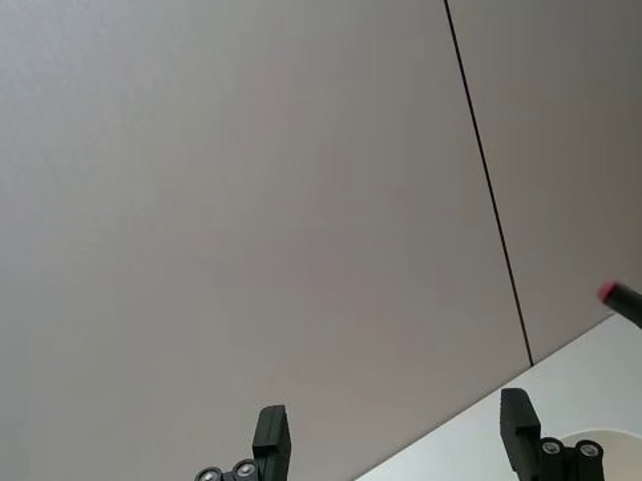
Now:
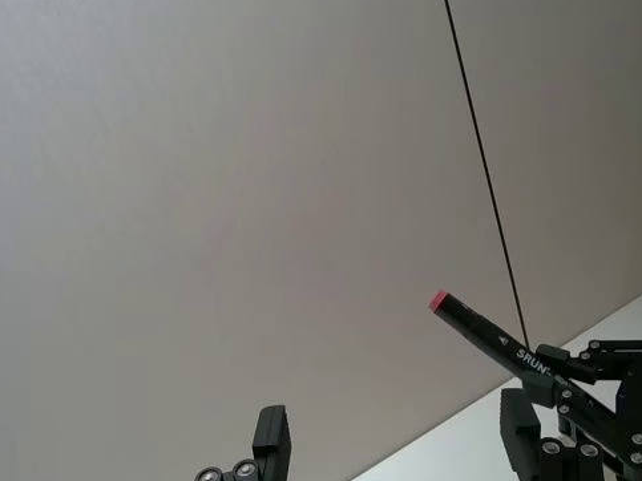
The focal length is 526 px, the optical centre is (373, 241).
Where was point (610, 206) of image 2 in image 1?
[610, 207]
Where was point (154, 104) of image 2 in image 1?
[155, 105]
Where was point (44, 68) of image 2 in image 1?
[45, 70]
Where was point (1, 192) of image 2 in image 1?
[3, 193]
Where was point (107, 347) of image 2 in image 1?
[107, 348]
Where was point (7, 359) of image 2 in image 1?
[8, 360]
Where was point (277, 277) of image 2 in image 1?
[277, 277]
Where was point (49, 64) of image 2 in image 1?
[51, 66]
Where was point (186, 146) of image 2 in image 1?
[187, 148]
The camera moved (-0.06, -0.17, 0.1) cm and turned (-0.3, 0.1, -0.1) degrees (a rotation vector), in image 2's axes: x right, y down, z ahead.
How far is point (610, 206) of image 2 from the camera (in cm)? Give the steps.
In image 1: (610, 207)
Lens distortion: small
Without the rotation = (610, 207) rotated by (0.3, -0.1, 0.1) degrees = (609, 205)
Shift in x = 609 − 610 = -1 px, too small to triangulate
Depth ≈ 64.4 cm
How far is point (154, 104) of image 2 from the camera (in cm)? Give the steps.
In image 1: (155, 105)
Lens distortion: small
Without the rotation = (155, 105) rotated by (0.3, -0.1, 0.1) degrees = (154, 102)
Shift in y = 102 − 104 = -2 px, too small to triangulate
Depth ≈ 40.4 cm
